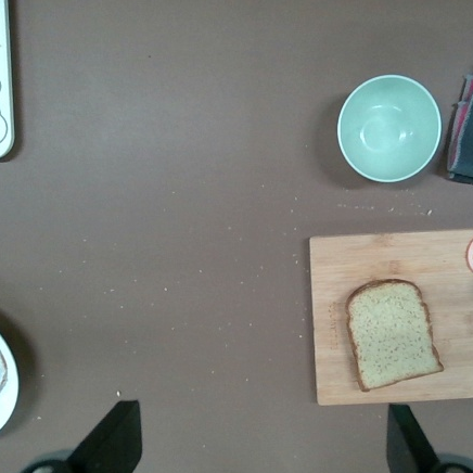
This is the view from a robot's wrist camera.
Q: Relative to the claw's center line in the wrist camera, how far up or down is the cutting board near (429, 259) (meters)? Answer in a sentence.
A: It's 0.016 meters up.
Q: Before grasping the slice near (391, 332), does the gripper need to go left? Return a boolean.
A: false
Q: State whether the blue bowl near (391, 126) appears left or right of the gripper. Tell me briefly.
A: Right for the blue bowl near (391, 126).
Q: if the hand moves 0.2 meters straight ahead, does it still fall short of the slice near (391, 332)
Return a boolean.
A: true
Q: How far is the cutting board near (429, 259) in front of your fingers, counting only the direction they point (meters)? Answer in a sentence.
A: It's 0.391 meters.
Q: Project the fingertip-to-blue bowl near (391, 126) vector onto the approach axis: how long is it (meters)? Answer in a sentence.
A: It's 0.379 meters.
